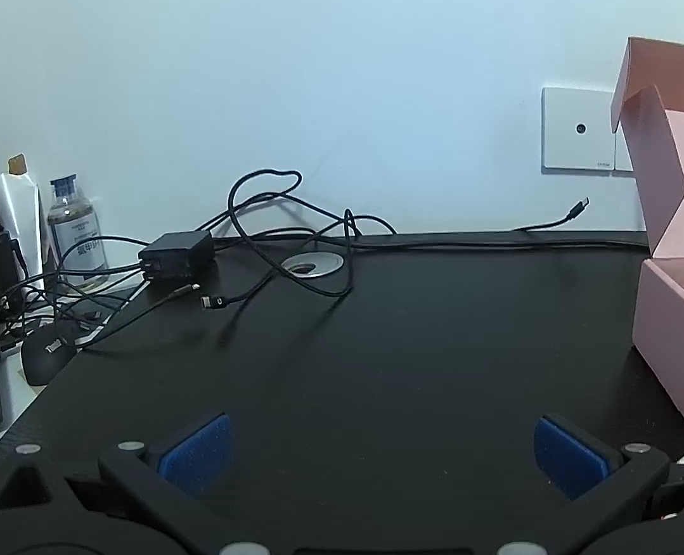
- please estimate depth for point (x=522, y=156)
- ~475 mm.
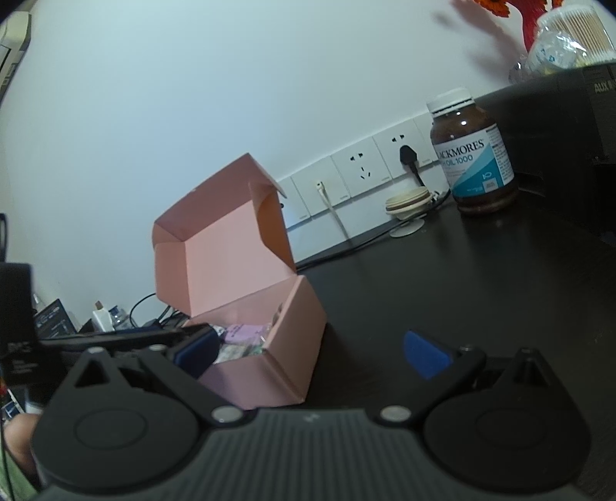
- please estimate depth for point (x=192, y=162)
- ~550 mm.
